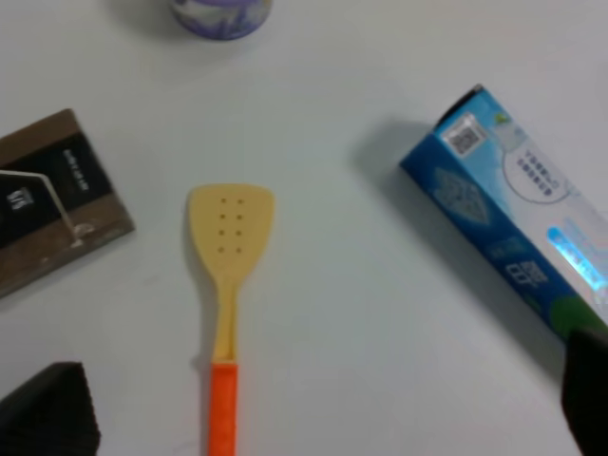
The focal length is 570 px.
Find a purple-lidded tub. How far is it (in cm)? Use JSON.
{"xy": [216, 19], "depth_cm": 32.5}
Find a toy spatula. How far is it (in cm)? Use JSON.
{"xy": [231, 214], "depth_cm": 32.2}
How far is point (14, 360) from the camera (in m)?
0.301
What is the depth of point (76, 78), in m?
0.331
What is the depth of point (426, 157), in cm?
31.7
